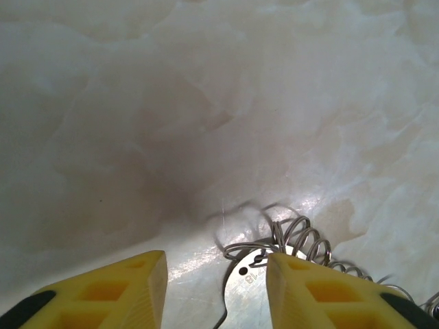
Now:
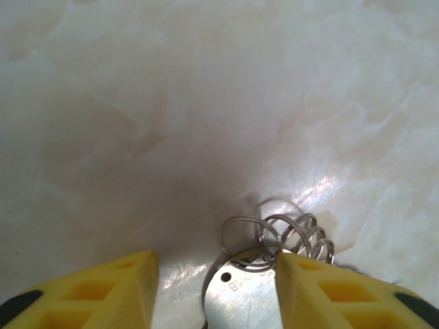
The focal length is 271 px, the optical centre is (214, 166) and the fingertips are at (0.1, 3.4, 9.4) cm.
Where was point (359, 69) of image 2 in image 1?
[386, 85]
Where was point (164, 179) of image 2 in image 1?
[226, 154]
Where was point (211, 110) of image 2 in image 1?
[271, 101]
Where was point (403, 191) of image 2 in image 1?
[409, 192]
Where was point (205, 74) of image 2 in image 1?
[271, 72]
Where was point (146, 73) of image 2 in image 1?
[226, 64]
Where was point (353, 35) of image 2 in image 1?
[385, 56]
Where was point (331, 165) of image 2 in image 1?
[356, 161]
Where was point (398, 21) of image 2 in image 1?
[420, 51]
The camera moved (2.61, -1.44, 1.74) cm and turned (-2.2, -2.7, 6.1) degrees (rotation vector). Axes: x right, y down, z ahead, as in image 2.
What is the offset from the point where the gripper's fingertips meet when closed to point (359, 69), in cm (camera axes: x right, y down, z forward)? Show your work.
In image 1: (386, 85)
Lens distortion: small
Without the rotation = (386, 85) rotated by (2.2, 2.7, -6.1) degrees = (396, 51)
Parallax in x = 396 - 359 = 37 px
Pixels from centre = 396 - 214 = 182 px
Depth = (focal length * move right - pixels from centre * move ahead) / parallax = (271 * 2.61 - 182 * 1.74) / 37 = (707.31 - 316.68) / 37 = 390.63 / 37 = 10.6 cm
Right of the camera = (x - centre x) * depth / focal length = (359 - 214) * 10.6 / 271 = 5.7 cm
Down from the camera = (y - centre y) * depth / focal length = (69 - 166) * 10.6 / 271 = -3.8 cm
From the fingertips = (right, down, depth) - fingertips = (5.7, -3.8, 10.6) - (0.1, 3.4, 9.4) = (5.6, -7.2, 1.2) cm
Between the fingers? no
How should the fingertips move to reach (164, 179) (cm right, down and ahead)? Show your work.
In image 1: (226, 154)
Lens distortion: small
Without the rotation = (226, 154) rotated by (2.2, 2.7, -6.1) degrees = (237, 142)
Parallax in x = 237 - 164 = 73 px
Pixels from centre = 237 - 214 = 23 px
Depth = (focal length * move right - pixels from centre * move ahead) / parallax = (271 * 2.61 - 23 * 1.74) / 73 = (707.31 - 40.02) / 73 = 667.29 / 73 = 9.1 cm
Right of the camera = (x - centre x) * depth / focal length = (164 - 214) * 9.1 / 271 = -1.7 cm
Down from the camera = (y - centre y) * depth / focal length = (179 - 166) * 9.1 / 271 = 0.4 cm
From the fingertips = (right, down, depth) - fingertips = (-1.7, 0.4, 9.1) - (0.1, 3.4, 9.4) = (-1.8, -3.0, -0.3) cm
Between the fingers? no
